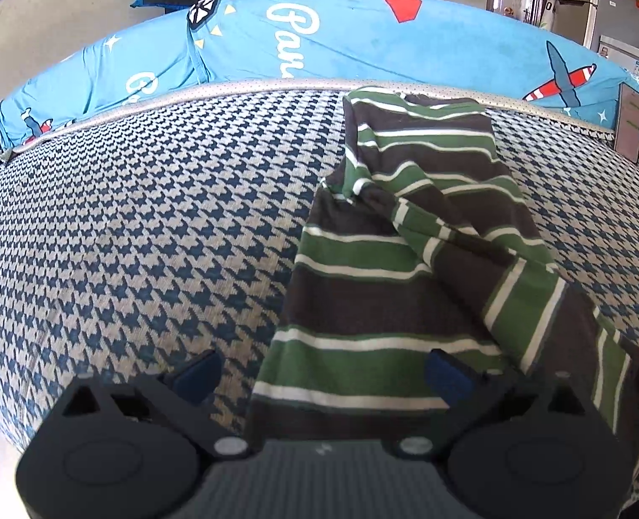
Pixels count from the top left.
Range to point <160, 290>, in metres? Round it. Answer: 0.20 metres.
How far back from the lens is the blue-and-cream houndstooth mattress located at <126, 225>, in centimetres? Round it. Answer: 25 centimetres.
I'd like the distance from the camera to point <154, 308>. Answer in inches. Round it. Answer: 7 inches.
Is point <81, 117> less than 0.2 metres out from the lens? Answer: No.
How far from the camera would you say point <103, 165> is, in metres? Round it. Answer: 0.33 metres.
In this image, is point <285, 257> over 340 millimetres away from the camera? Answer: No.
